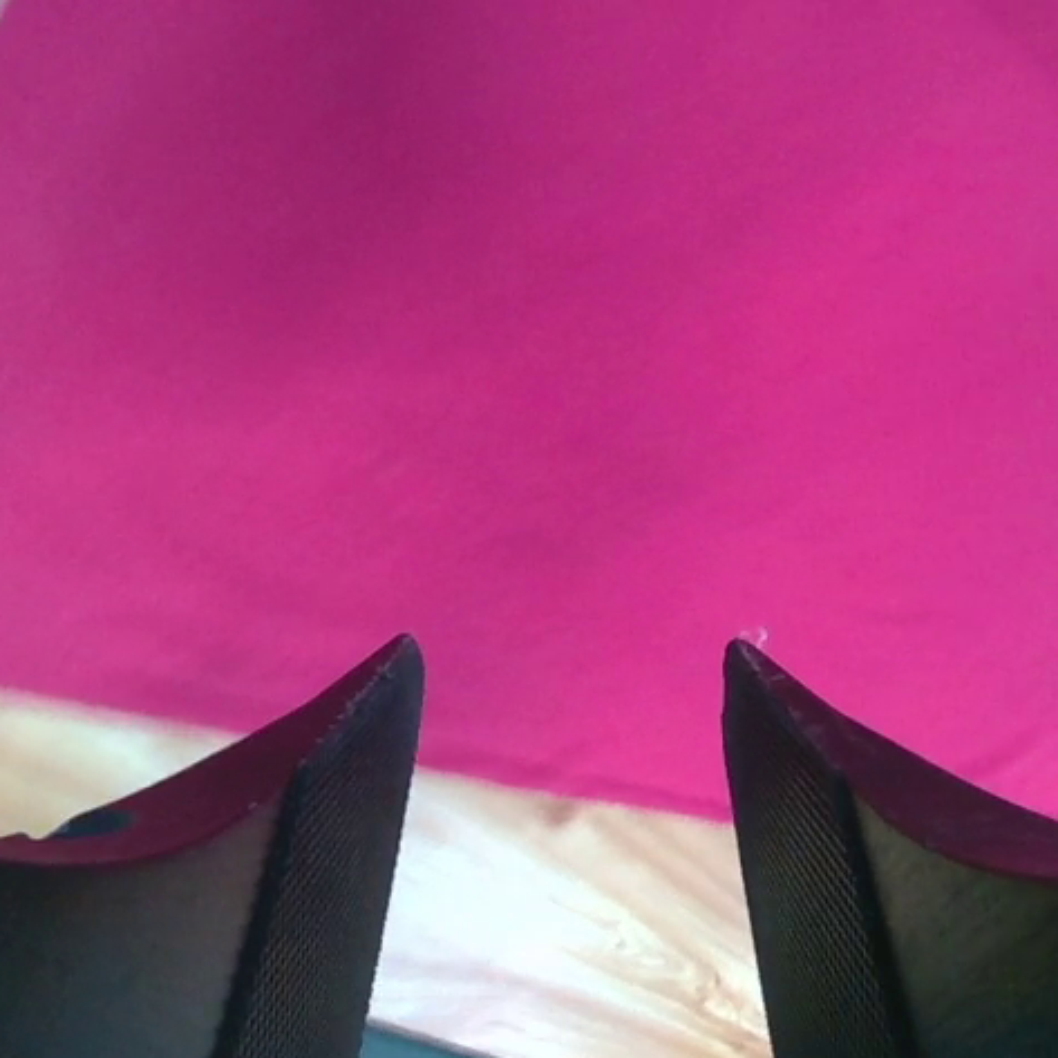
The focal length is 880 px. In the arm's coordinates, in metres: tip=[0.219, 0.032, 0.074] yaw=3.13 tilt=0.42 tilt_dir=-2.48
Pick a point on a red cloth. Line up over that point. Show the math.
Red cloth: pixel (578, 345)
Spot straight below the gripper: (476, 472)
Gap right in the picture ≈ 0.025 m
Gap up in the picture ≈ 0.028 m
Picture right, in the arm's axes = (cos(yaw), sin(yaw)) = (cos(3.13), sin(3.13)) = (-1.000, 0.012)
Picture up, in the arm's axes = (-sin(yaw), cos(yaw)) = (-0.012, -1.000)
Move = gap right × picture right + gap up × picture up = 0.025 × (-1.000, 0.012) + 0.028 × (-0.012, -1.000) = (-0.025, -0.028) m
Target = tip + move = (0.219, 0.032) + (-0.025, -0.028) = (0.194, 0.004) m
Distance to move = √((-0.025)² + (-0.028)²) = 0.038 m
Lined up already (within 0.02 m)? 0.038 ≥ 0.02, so no
